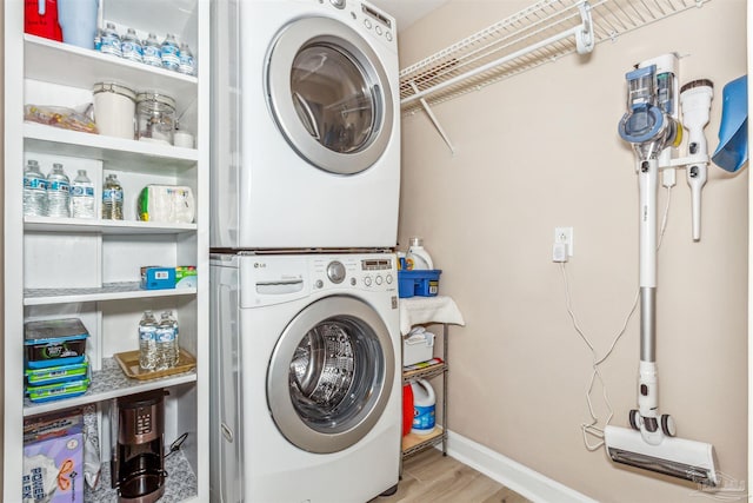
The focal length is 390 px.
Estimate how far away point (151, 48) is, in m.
1.364
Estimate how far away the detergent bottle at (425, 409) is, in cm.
199.6
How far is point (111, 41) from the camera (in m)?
1.287
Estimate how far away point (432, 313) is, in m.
1.946
